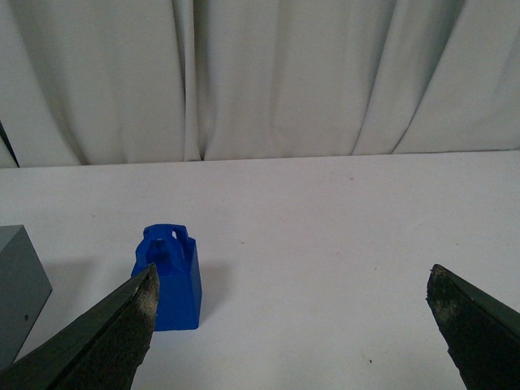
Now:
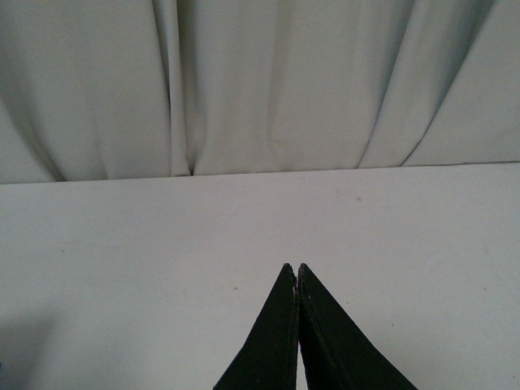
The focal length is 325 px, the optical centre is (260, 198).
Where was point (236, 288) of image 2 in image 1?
[242, 243]
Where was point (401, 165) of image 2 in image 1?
[391, 152]
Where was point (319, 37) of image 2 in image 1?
[314, 36]
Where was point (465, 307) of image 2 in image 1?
[439, 257]
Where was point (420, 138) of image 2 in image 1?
[407, 127]
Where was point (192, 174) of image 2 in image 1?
[202, 159]
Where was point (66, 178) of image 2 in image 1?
[90, 162]
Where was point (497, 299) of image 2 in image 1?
[466, 251]
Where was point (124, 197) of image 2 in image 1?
[143, 178]
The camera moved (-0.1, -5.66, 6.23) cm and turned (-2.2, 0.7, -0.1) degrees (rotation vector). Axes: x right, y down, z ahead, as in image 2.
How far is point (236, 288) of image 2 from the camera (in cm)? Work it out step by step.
In image 1: (242, 243)
Lens distortion: small
Without the rotation = (242, 243) rotated by (2.2, -0.7, 0.1) degrees = (238, 230)
Disparity in y = 230 - 288 = -58 px
Pixels from centre = 230 - 198 = 32 px
Depth = (focal length × move down - pixels from centre × move ahead) / disparity = (325 × (-5.66) - 32 × 6.23) / (-58) = (-1839.5 - 199.36) / (-58) = -2038.86 / (-58) = 35.2 cm
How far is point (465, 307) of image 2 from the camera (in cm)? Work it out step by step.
In image 1: (439, 257)
Lens distortion: small
Without the rotation = (439, 257) rotated by (2.2, -0.7, 0.1) degrees = (433, 244)
Disparity in y = 244 - 307 = -63 px
Pixels from centre = 244 - 198 = 46 px
Depth = (focal length × move down - pixels from centre × move ahead) / disparity = (325 × (-5.66) - 46 × 6.23) / (-63) = (-1839.5 - 286.58) / (-63) = -2126.08 / (-63) = 33.7 cm
